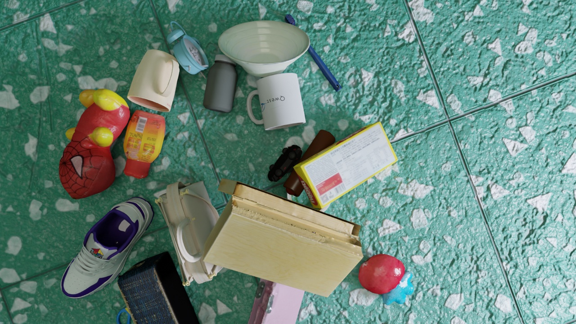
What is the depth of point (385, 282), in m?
0.82
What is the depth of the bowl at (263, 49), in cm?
81.3
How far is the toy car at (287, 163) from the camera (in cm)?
84.8
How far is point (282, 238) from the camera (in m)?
0.67
